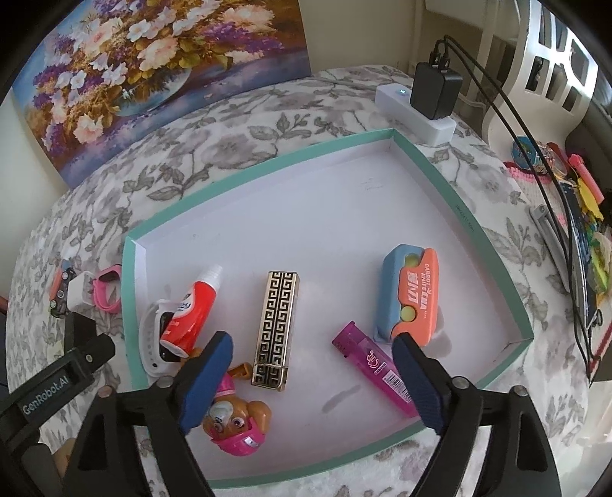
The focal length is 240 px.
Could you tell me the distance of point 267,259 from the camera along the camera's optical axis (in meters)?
0.181

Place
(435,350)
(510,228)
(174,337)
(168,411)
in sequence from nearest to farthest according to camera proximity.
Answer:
(168,411) → (174,337) → (435,350) → (510,228)

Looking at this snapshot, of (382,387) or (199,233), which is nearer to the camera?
(382,387)

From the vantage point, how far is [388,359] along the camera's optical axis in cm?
13.6

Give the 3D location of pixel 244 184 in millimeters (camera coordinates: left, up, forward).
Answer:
(58, 76, 195)

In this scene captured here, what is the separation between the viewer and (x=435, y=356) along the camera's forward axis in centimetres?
14.2

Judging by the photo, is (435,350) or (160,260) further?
(160,260)

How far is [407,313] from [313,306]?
0.213ft

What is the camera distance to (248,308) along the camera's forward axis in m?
0.168

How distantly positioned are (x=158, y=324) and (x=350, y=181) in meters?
0.196

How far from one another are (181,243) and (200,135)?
0.597ft

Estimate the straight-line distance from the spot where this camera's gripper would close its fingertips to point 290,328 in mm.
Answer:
25

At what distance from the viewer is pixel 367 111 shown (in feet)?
0.824

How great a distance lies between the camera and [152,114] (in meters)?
0.281

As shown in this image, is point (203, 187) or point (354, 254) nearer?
point (354, 254)

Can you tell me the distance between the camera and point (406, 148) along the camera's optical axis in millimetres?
191

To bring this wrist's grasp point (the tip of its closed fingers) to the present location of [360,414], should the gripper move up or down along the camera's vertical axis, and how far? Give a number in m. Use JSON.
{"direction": "down", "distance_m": 0.061}

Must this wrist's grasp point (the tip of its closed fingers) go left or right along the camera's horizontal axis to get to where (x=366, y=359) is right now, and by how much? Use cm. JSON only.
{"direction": "right", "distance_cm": 3.4}

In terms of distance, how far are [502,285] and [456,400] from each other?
0.130 metres

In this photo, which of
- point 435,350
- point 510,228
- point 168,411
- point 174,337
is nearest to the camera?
point 168,411

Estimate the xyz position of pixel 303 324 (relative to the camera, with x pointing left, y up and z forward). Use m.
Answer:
(0.005, -0.038, 0.160)

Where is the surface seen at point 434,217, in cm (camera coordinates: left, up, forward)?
(-10.9, 4.5, 18.2)

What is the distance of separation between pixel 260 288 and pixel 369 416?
122 millimetres

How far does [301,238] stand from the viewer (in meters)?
0.185

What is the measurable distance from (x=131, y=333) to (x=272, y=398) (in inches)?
4.92

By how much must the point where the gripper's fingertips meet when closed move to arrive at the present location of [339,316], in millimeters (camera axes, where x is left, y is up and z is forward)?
(-19, 4, 31)

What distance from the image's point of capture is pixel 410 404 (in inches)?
4.87
